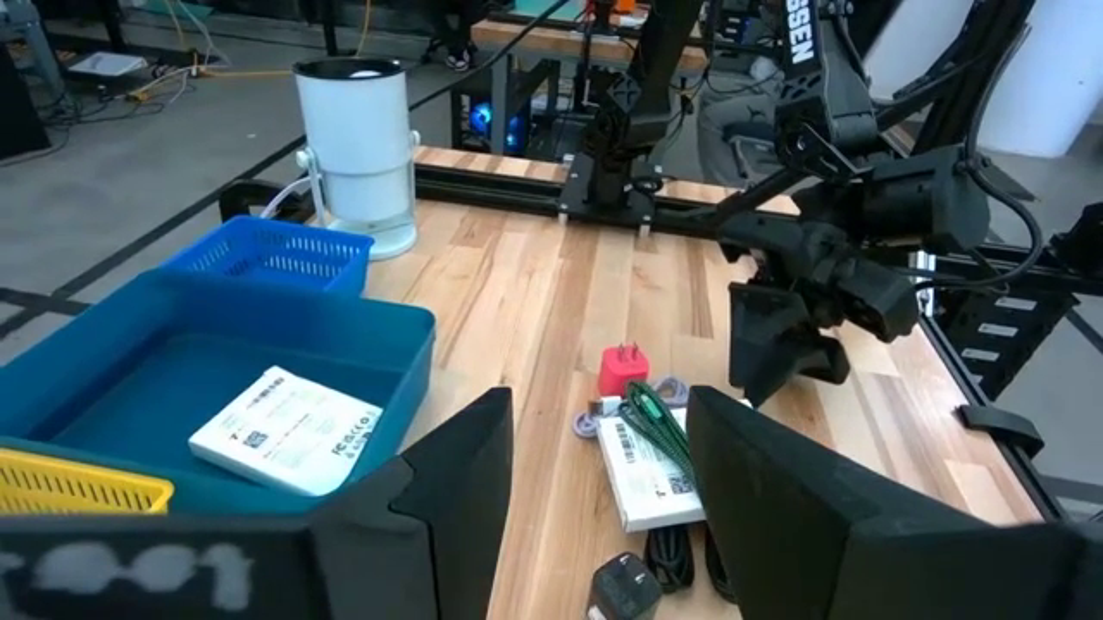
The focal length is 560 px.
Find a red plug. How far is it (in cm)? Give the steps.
Pixel: (626, 367)
Edge pixels: (600, 371), (648, 371)
Size in the image = 648 - 600 = 48 px
Physical size ~ 3.9 cm
Distance = focal length * physical size / size in the image = 560 * 3.9 / 48 = 45.5 cm
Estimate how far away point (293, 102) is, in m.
3.54
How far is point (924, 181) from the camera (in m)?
0.39
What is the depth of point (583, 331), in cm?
55.2
